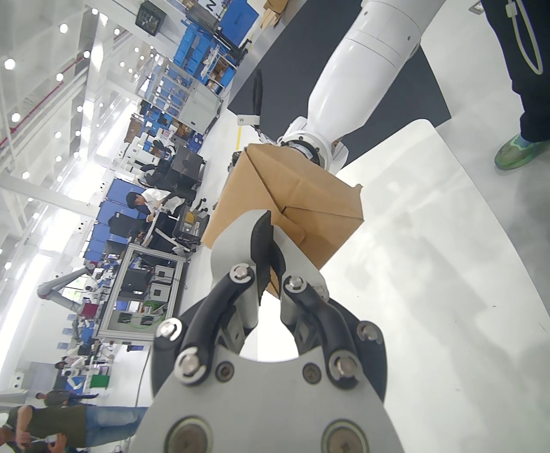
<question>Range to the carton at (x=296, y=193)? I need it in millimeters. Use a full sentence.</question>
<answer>Looking through the camera, the carton at (x=296, y=193) is about 143mm away.</answer>
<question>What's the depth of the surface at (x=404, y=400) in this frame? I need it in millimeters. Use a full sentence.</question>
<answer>Relative to the camera, the surface at (x=404, y=400) sits at a depth of 305mm.</answer>
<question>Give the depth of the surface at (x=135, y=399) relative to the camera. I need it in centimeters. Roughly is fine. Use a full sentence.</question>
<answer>The estimated depth of the surface at (x=135, y=399) from the camera is 305cm.</answer>
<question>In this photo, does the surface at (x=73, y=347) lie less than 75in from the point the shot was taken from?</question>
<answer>No</answer>
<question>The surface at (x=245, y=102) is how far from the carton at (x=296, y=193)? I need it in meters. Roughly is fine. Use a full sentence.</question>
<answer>Taking depth into account, the carton at (x=296, y=193) and the surface at (x=245, y=102) are 0.99m apart.</answer>
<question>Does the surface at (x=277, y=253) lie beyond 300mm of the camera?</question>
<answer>No</answer>
